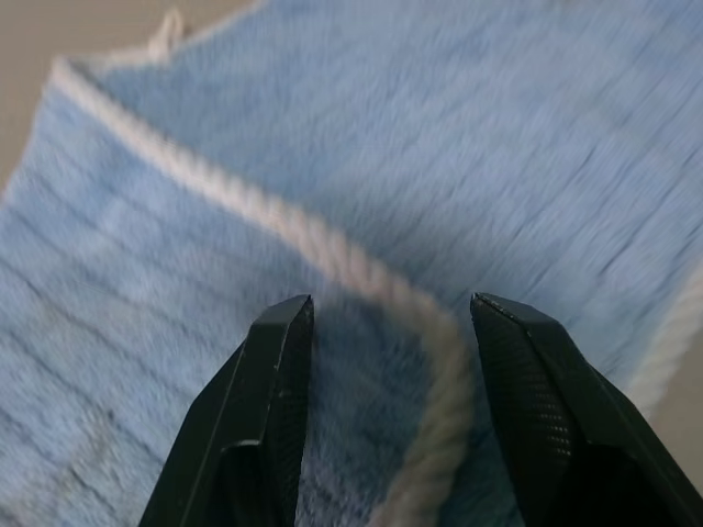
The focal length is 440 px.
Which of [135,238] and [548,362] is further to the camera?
[135,238]

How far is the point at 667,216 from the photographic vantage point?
0.385 feet

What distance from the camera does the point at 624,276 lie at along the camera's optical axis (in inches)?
4.27

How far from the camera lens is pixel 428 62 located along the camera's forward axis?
164 millimetres

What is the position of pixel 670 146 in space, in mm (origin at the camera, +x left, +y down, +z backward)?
(-98, -37, -132)

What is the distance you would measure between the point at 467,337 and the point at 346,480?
4.0cm

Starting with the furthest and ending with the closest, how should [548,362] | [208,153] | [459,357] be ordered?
[208,153] > [459,357] > [548,362]

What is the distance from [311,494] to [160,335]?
4.9 cm

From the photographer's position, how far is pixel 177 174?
13.0 cm

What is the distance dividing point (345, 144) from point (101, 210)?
7.6 cm

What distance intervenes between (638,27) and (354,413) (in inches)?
7.28

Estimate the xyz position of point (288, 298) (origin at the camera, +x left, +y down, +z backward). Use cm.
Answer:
(1.5, 0.8, -10.4)

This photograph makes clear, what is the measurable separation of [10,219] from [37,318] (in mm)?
41

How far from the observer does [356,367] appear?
96 mm

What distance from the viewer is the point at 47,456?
0.086 meters

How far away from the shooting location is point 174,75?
170 millimetres

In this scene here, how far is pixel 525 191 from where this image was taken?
0.125m

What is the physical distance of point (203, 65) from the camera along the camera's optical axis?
0.174m

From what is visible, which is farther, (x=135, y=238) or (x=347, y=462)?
(x=135, y=238)

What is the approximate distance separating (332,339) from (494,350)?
36mm

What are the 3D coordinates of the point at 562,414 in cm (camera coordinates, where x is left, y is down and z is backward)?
(-3.1, 2.2, -6.3)

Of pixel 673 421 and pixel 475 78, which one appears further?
pixel 475 78

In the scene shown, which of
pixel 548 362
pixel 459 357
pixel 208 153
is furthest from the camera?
pixel 208 153
